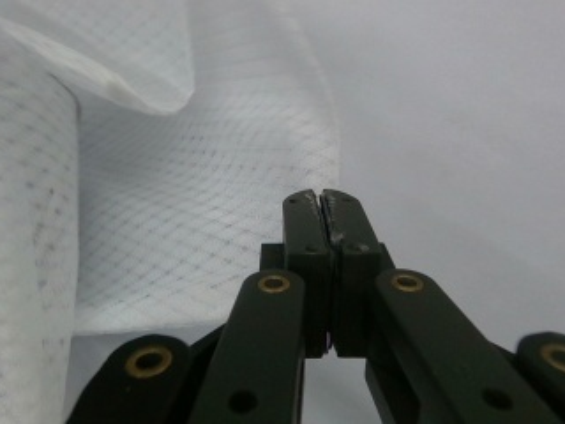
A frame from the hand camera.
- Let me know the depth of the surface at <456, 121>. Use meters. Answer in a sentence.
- Looking through the camera, the surface at <456, 121> is about 0.178 m away.
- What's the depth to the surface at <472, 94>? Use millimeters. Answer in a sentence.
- The z-distance from the camera to the surface at <472, 94> is 184 mm.
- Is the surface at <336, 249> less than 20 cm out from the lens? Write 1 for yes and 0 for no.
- 1
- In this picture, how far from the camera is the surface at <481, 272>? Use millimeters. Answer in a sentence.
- The surface at <481, 272> has a depth from the camera of 143 mm.
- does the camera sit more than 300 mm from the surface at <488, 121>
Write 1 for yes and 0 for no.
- 0
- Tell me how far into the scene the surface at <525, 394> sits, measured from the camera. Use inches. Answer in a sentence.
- The estimated depth of the surface at <525, 394> from the camera is 1.9 in.
